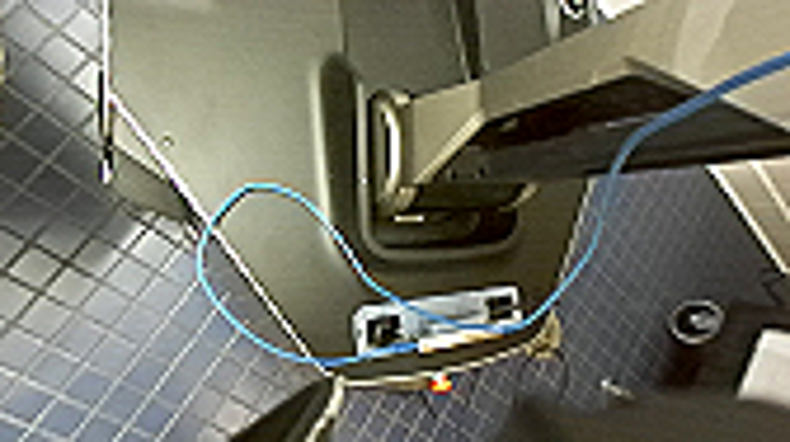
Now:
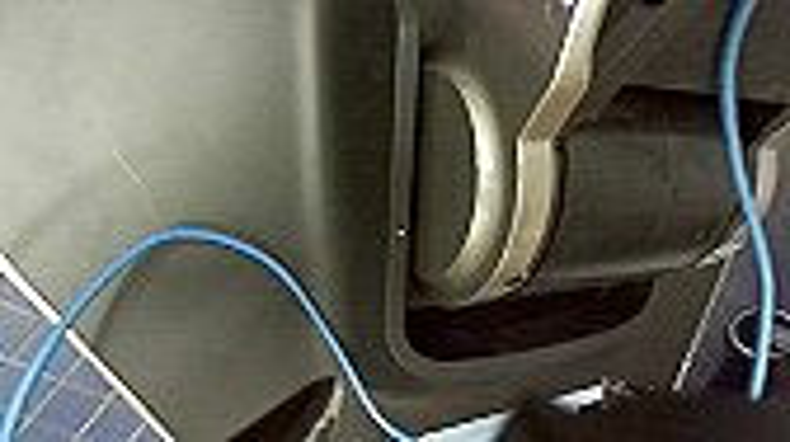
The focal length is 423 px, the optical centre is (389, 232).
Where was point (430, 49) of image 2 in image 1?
[375, 95]
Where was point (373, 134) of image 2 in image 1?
[348, 135]
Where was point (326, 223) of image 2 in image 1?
[327, 181]
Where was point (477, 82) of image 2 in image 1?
[389, 107]
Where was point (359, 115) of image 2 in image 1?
[341, 128]
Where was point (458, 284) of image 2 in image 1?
[389, 196]
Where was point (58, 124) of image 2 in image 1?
[210, 133]
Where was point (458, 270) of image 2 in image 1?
[388, 188]
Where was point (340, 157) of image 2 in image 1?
[333, 149]
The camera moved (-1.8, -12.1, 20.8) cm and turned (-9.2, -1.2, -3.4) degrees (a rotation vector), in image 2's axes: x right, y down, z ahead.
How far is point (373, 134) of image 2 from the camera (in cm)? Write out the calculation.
Match in image 1: (348, 135)
Lens distortion: small
Without the rotation = (348, 135) rotated by (9.2, 1.2, 3.4) degrees = (363, 58)
Shift in y = 58 − 134 = -76 px
Pixels from centre = 58 − 232 = -174 px
Depth = (focal length × move down − pixels from centre × move ahead) ÷ shift = (423 × (-12.1) − (-174) × 20.8) ÷ (-76) = (-5118.3 − (-3619.2)) ÷ (-76) = -1499.1 ÷ (-76) = 19.7 cm
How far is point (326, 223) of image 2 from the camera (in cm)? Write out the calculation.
Match in image 1: (327, 181)
Lens distortion: small
Without the rotation = (327, 181) rotated by (9.2, 1.2, 3.4) degrees = (339, 107)
Shift in y = 107 − 223 = -116 px
Pixels from centre = 107 − 232 = -125 px
Depth = (focal length × move down − pixels from centre × move ahead) ÷ shift = (423 × (-12.1) − (-125) × 20.8) ÷ (-116) = (-5118.3 − (-2600)) ÷ (-116) = -2518.3 ÷ (-116) = 21.7 cm
